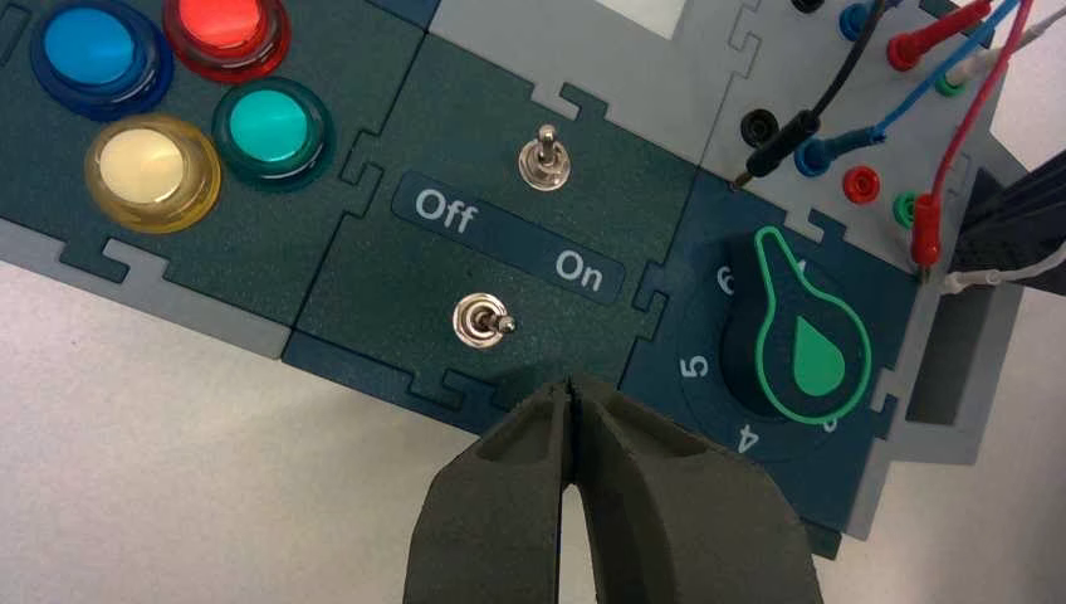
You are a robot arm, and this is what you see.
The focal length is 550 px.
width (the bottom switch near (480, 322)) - 1.7 cm.
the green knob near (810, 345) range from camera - 17.1 cm.
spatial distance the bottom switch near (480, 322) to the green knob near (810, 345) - 10.3 cm.
